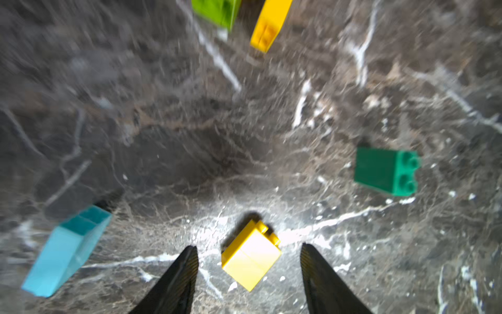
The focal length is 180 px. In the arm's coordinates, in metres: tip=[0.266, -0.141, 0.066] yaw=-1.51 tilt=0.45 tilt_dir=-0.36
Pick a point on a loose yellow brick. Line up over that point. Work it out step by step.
Loose yellow brick: at (251, 258)
Spot straight below the gripper: (234, 212)
Error right in the image ≈ 0.011 m
Error up in the image ≈ -0.031 m
Image right, in the arm's axes = (cos(yaw), sin(yaw)) = (cos(-1.51), sin(-1.51)) = (0.061, -0.998)
Image up, in the arm's axes = (-sin(yaw), cos(yaw)) = (0.998, 0.061)
Move = error right · image right + error up · image up = 0.011 · (0.061, -0.998) + (-0.031) · (0.998, 0.061) = (-0.030, -0.013) m
Target = tip + move = (0.266, -0.141) + (-0.030, -0.013) = (0.236, -0.154) m
Length of the move = √((-0.030)² + (-0.013)²) = 0.033 m
Lined up before moving (within 0.02 m)? 0.033 ≥ 0.02, so no
